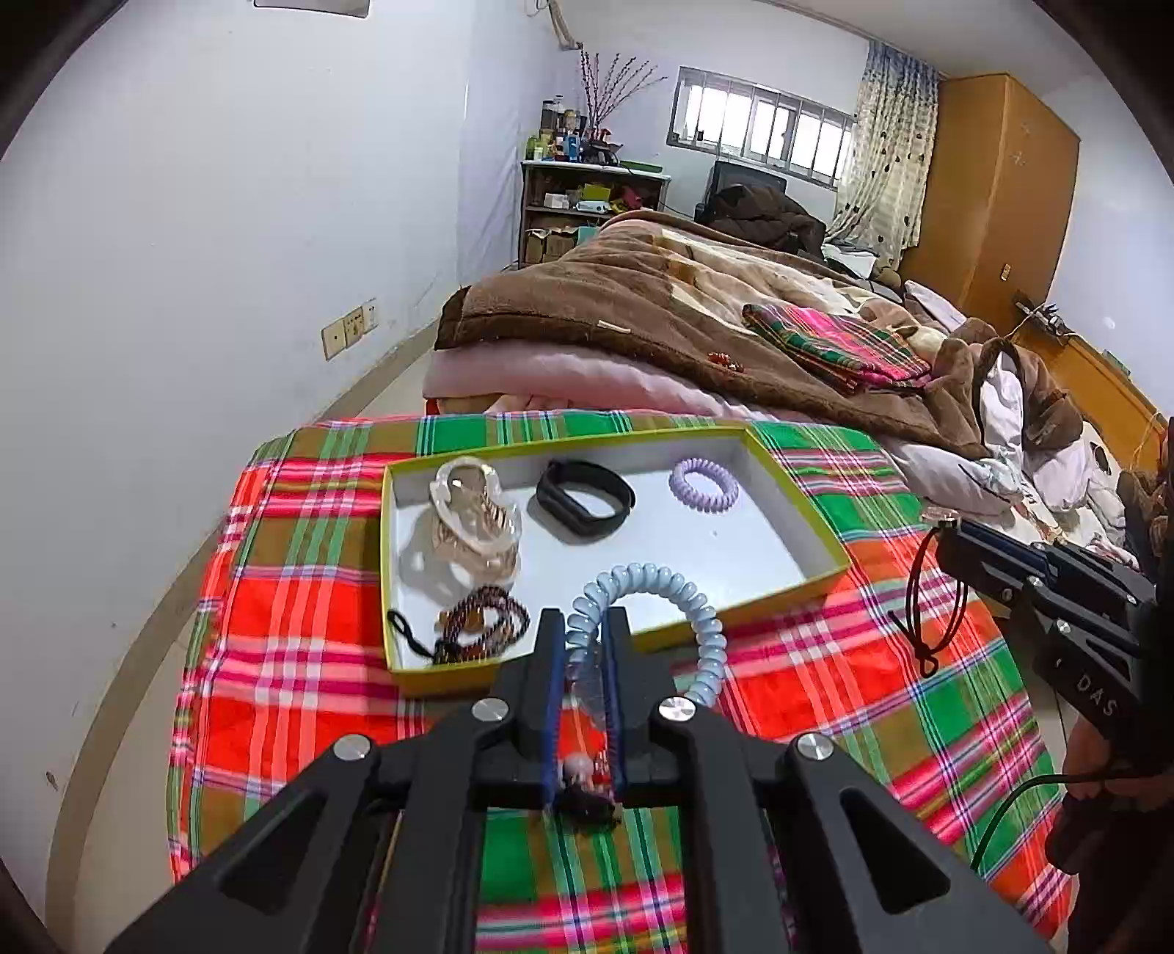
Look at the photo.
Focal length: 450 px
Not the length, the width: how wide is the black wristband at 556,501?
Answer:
Roughly 3 in.
